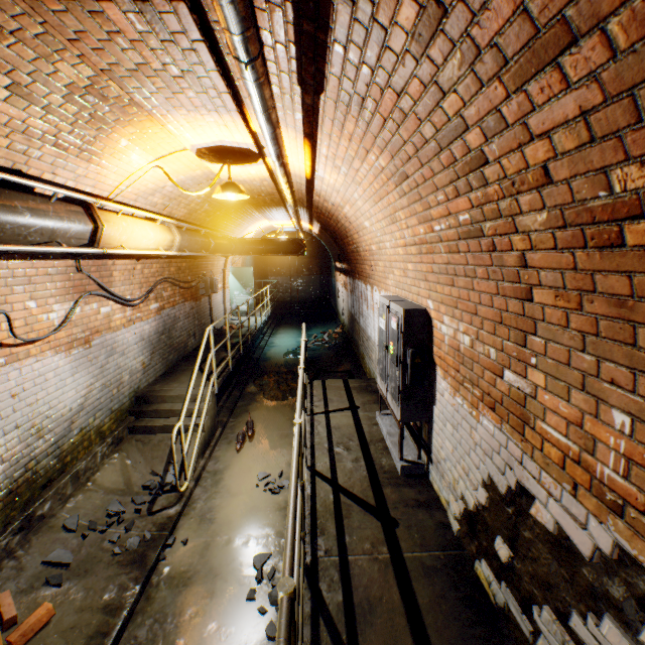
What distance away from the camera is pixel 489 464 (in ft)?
7.64

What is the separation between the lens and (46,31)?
6.43 feet

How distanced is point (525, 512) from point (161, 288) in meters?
7.19

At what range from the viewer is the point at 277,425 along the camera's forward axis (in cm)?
678

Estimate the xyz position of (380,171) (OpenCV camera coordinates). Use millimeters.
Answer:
(506, -1317, 2818)

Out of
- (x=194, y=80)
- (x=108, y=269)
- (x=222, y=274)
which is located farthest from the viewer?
(x=222, y=274)

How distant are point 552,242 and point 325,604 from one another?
9.02 feet

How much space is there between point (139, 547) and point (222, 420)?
3.05m

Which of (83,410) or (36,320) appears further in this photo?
(83,410)

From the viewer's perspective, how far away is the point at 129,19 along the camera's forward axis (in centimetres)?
176

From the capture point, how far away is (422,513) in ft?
10.3

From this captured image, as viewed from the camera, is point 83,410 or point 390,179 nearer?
point 390,179

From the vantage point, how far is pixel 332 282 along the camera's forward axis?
18.7 m

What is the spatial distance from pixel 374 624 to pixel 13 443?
405 centimetres

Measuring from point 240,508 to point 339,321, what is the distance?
9.94 m

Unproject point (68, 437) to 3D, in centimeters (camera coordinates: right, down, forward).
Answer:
(-342, 155, 434)

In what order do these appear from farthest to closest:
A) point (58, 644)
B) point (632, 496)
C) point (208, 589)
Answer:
1. point (208, 589)
2. point (58, 644)
3. point (632, 496)

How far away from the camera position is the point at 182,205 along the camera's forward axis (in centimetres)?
603

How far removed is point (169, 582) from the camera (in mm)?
3527

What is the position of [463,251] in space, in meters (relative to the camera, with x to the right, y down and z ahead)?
(0.99, -0.50, 2.27)

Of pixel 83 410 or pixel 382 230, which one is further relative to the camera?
pixel 83 410

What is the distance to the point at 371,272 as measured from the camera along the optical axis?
613cm

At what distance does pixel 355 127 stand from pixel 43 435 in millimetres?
4887
